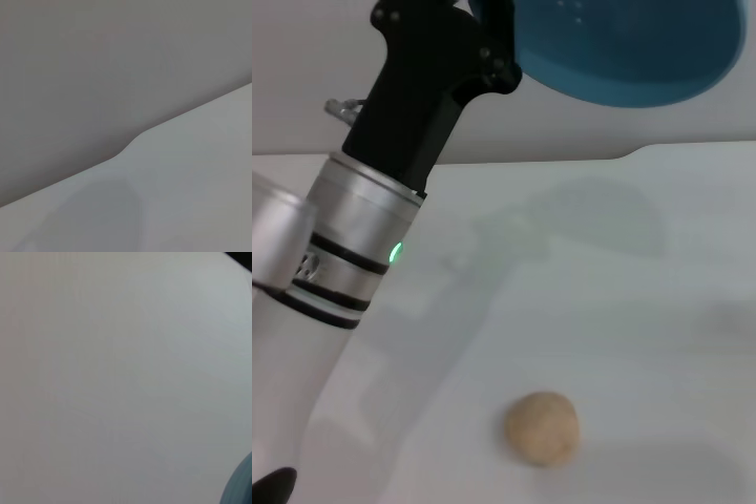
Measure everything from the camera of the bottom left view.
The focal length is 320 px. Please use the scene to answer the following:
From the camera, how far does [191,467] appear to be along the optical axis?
455mm

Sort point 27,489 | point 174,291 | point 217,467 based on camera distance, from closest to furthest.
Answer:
point 27,489, point 217,467, point 174,291

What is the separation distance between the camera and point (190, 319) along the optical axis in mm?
642

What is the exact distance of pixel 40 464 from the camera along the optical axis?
37.3cm

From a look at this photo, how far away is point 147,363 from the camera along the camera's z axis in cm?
52.7

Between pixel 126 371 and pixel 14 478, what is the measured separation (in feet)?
0.734

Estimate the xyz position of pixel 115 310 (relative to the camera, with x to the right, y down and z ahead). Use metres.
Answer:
(-0.018, -0.115, 0.546)

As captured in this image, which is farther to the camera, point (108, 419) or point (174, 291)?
point (174, 291)

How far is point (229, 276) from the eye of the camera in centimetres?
79.3

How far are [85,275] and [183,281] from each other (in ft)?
0.785

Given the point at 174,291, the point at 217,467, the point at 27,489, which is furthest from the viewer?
the point at 174,291

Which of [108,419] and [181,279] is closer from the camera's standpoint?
[108,419]

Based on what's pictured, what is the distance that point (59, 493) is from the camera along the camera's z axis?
14.45 inches

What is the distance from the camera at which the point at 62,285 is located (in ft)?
1.677

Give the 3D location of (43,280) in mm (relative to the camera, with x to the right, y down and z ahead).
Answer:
(-126, -150, 498)

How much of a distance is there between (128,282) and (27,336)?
24.2cm

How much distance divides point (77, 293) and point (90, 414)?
0.680 ft

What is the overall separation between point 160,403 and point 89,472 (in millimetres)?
164

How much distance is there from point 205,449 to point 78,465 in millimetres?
202

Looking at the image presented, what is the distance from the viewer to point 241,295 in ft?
2.561

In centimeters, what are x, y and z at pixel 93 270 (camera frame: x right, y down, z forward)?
(-5.6, -18.8, 56.4)

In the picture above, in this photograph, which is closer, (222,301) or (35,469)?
(35,469)

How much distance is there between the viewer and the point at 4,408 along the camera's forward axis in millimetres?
383
